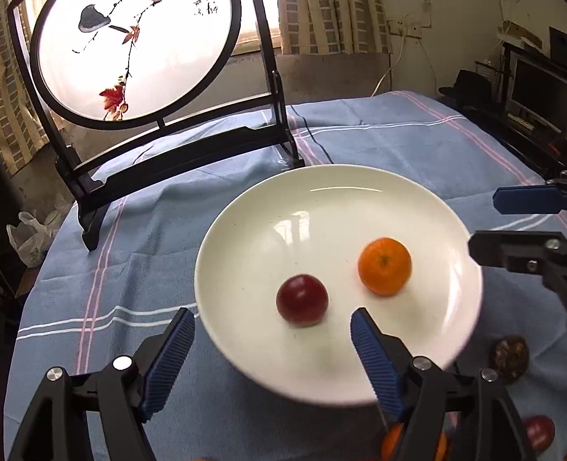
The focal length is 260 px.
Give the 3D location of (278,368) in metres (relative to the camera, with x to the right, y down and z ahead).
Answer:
(-0.003, 0.094, 0.158)

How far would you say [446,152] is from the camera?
362 mm

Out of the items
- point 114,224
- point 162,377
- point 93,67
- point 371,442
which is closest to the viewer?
point 162,377

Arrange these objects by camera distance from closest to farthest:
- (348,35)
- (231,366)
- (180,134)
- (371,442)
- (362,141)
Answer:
(371,442)
(231,366)
(362,141)
(180,134)
(348,35)

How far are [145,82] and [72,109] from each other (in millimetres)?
113

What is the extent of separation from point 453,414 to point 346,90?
3.789 ft

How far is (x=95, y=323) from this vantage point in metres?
0.212

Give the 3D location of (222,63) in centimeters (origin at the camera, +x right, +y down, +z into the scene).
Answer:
(-8.0, -23.0, 28.9)

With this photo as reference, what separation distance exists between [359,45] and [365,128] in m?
0.564

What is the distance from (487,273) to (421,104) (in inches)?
19.70

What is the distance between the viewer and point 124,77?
245 mm

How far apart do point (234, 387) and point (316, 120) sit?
47.9 centimetres

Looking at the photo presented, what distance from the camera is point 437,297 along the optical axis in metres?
0.186

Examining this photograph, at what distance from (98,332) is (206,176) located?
27.8 cm

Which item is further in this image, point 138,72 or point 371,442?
point 138,72

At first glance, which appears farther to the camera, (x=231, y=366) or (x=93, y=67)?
(x=93, y=67)

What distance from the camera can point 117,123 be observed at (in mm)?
278

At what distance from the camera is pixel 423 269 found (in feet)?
0.692

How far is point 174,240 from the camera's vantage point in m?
0.294

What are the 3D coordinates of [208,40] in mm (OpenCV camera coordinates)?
(-95, -255, 261)

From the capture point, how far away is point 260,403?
0.500 feet

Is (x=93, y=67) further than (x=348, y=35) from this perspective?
No

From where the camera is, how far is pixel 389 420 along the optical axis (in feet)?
0.433
